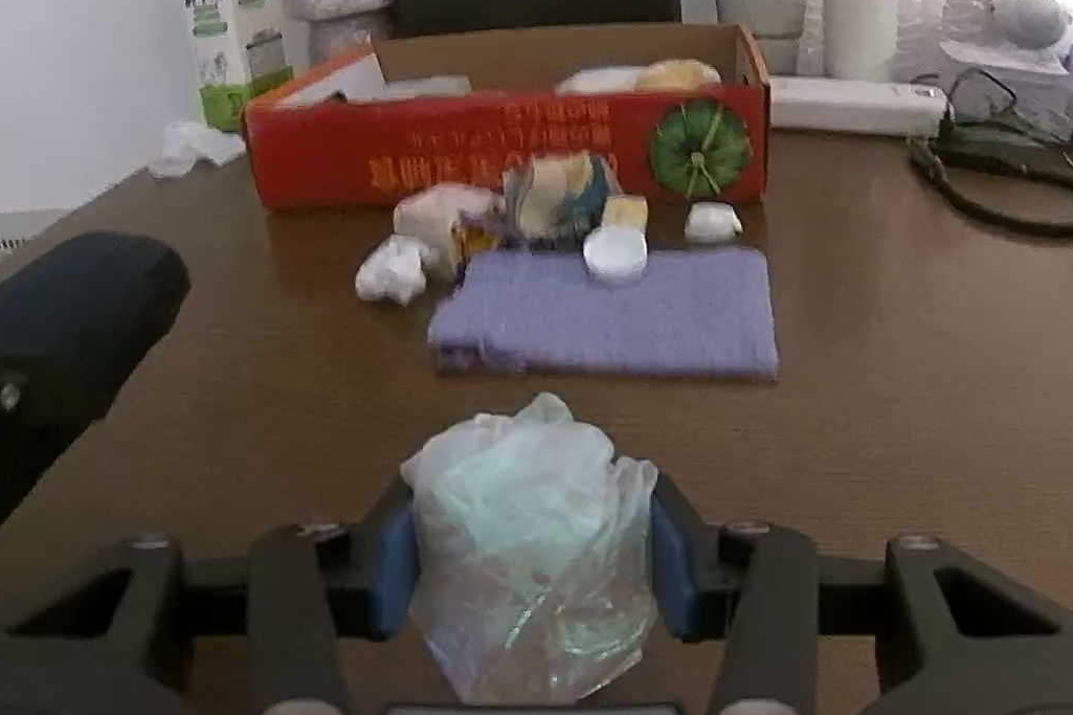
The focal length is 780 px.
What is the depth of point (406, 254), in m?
0.364
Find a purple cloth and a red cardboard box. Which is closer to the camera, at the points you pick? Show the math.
Purple cloth: pixel (522, 311), depth ≈ 34.3 cm
Red cardboard box: pixel (319, 146), depth ≈ 46.9 cm
Compare the depths: 34.3 < 46.9
Closer to the camera: purple cloth
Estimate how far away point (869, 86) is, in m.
0.558
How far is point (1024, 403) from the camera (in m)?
0.262
